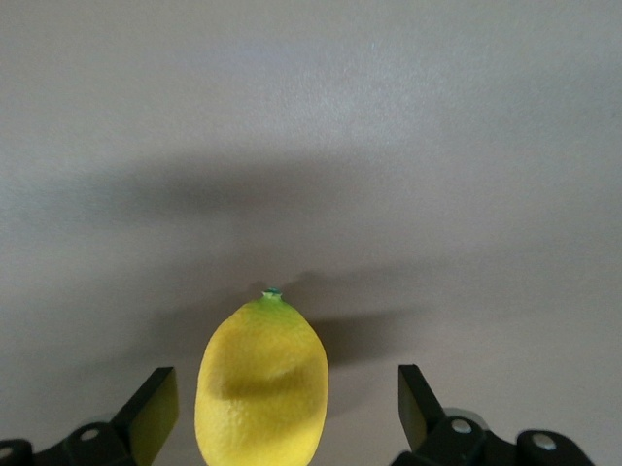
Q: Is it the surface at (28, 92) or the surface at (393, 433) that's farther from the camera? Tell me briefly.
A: Probably the surface at (393, 433).
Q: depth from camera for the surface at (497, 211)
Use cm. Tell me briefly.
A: I'd say 18.7 cm.
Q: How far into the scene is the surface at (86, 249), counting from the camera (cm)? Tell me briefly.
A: The depth is 18.6 cm.
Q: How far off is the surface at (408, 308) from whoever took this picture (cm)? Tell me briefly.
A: It's roughly 19.8 cm from the lens.
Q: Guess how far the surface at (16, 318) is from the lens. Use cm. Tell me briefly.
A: That's 19.3 cm.
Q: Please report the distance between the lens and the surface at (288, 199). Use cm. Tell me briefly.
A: Depth: 18.4 cm.
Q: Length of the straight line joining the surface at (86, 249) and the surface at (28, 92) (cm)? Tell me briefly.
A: Close to 7.5 cm.
